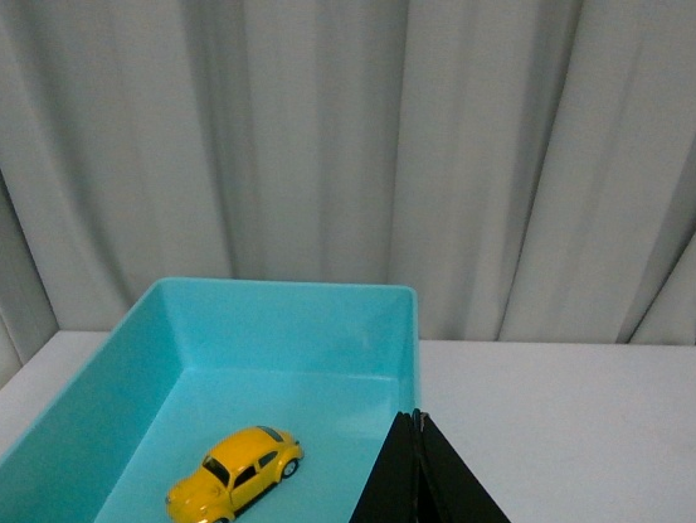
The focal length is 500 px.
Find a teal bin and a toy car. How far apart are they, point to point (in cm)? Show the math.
Teal bin: pixel (210, 358), depth ≈ 50.1 cm
Toy car: pixel (258, 456), depth ≈ 35.9 cm
Offset in the image plane ≈ 9.4 cm
Depth offset = 50.1 − 35.9 = 14.2 cm
Straight-line distance = √(offset in the image plane² + depth offset²) = √(9.4² + 14.2²) = 17.0 cm
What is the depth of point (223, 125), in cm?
43.6
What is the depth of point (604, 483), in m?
0.40
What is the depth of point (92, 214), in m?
0.49
